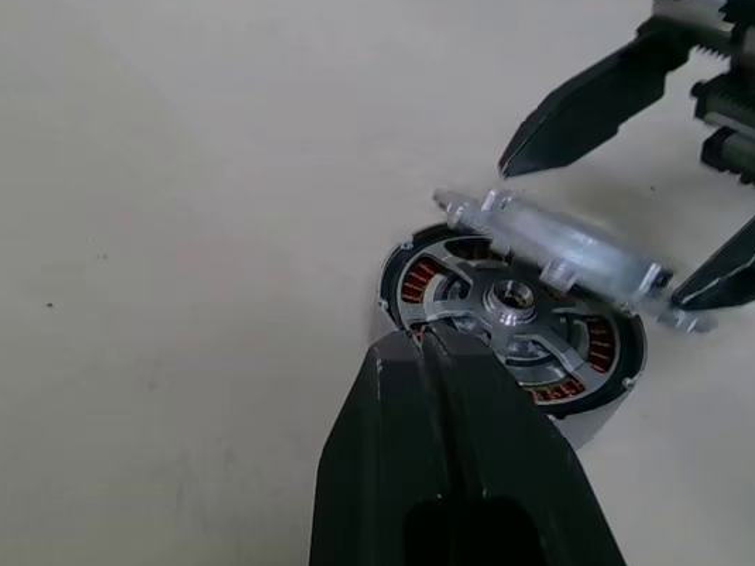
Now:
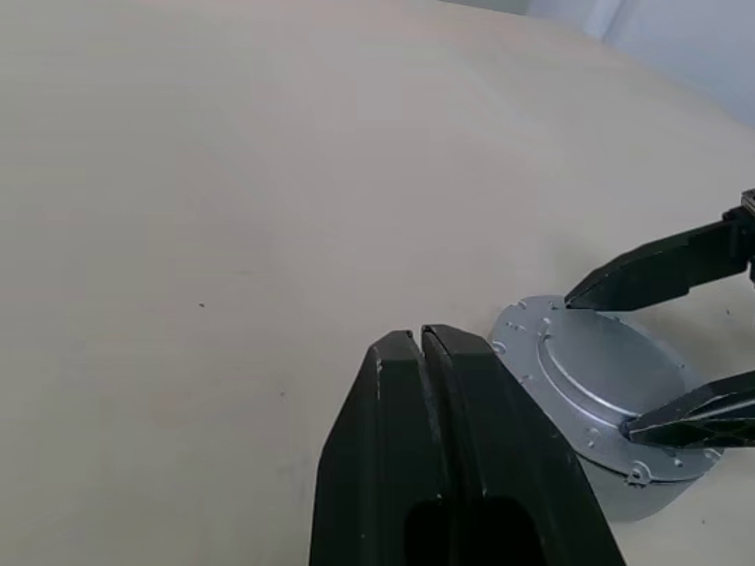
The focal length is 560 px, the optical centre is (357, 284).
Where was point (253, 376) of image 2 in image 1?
[100, 371]
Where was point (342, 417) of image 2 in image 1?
on the gripper
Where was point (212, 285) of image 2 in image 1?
[47, 277]
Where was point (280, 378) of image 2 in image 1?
[134, 367]
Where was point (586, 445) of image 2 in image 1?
hidden
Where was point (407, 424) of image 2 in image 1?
on the gripper
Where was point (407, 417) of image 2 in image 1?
on the gripper
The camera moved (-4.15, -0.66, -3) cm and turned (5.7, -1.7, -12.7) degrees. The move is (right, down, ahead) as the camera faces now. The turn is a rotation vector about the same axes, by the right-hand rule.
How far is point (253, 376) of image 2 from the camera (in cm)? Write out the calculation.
Same point in image 1: (100, 371)
Lens distortion: small
With the camera's turn undone = (100, 371) rotated by (-5.7, 1.7, 12.7) degrees = (97, 370)
Shift in x = 97 - 253 = -156 px
Pixels from centre = 97 - 357 = -260 px
Depth = (focal length × move right - pixels from centre × move ahead) / shift = (560 × (-4.15) - (-260) × (-3)) / (-156) = (-2324 - 780) / (-156) = -3104 / (-156) = 19.9 cm
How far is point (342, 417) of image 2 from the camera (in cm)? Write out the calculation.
Same point in image 1: it moves with the camera, so can't triangulate
Estimated depth ≈ 7.7 cm
